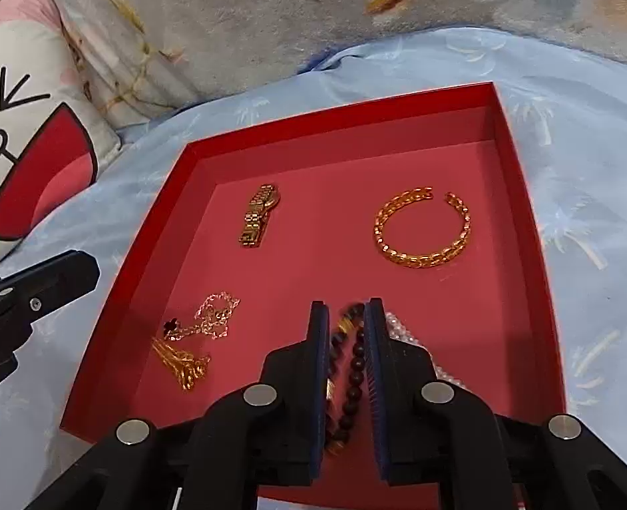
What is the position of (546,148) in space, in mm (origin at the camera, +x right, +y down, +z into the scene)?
(154, -68, 235)

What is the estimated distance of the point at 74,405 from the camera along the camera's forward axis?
196mm

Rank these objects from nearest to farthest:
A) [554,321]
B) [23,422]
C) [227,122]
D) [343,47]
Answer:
[554,321] → [23,422] → [343,47] → [227,122]

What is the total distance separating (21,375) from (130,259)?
6.81 inches

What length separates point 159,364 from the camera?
25.2cm

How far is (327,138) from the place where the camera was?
29.4cm

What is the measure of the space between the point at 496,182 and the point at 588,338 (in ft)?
0.378

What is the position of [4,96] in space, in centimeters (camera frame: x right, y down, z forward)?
(-38.0, -17.7, 36.7)

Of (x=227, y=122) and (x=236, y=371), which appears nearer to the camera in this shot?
(x=236, y=371)

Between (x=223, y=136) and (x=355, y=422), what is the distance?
9.10 inches

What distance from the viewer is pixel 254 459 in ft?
0.227

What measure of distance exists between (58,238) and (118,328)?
0.233 m

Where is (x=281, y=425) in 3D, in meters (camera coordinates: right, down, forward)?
(-0.007, 0.034, 0.078)

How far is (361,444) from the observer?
7.20 inches

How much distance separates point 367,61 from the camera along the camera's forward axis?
1.069 ft

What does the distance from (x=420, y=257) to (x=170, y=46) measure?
14.34 inches

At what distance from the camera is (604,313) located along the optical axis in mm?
182

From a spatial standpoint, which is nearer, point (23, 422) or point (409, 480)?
point (409, 480)

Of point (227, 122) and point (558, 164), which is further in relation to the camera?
point (227, 122)

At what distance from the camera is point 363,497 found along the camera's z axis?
0.166m

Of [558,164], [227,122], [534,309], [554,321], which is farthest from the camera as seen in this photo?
[227,122]

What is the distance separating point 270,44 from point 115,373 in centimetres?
32.8

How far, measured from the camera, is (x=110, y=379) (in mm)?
226
